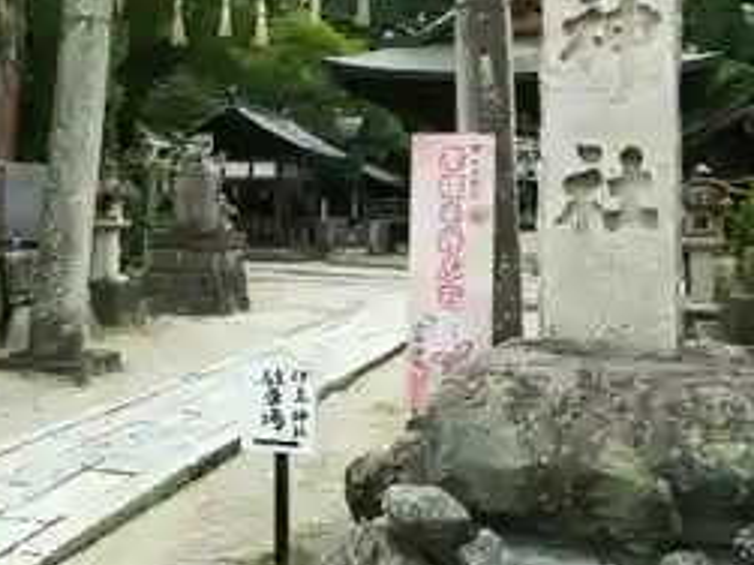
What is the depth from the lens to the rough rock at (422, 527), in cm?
480.9
